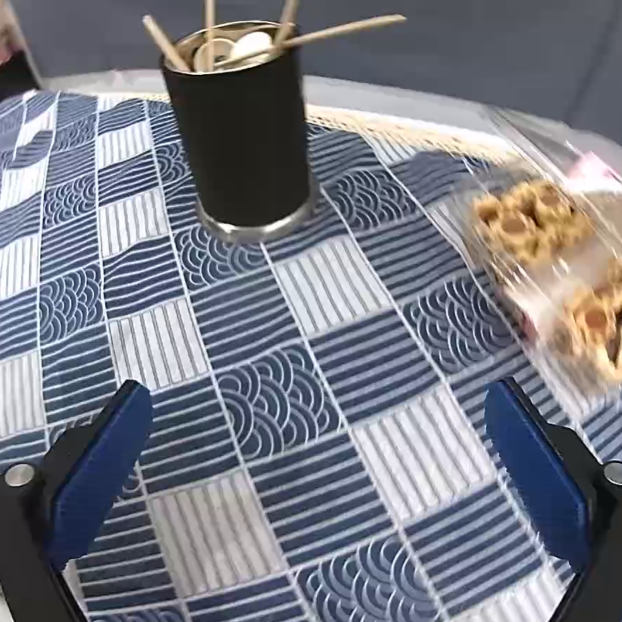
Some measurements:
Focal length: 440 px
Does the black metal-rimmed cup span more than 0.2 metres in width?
no

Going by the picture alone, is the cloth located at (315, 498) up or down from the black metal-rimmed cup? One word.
down

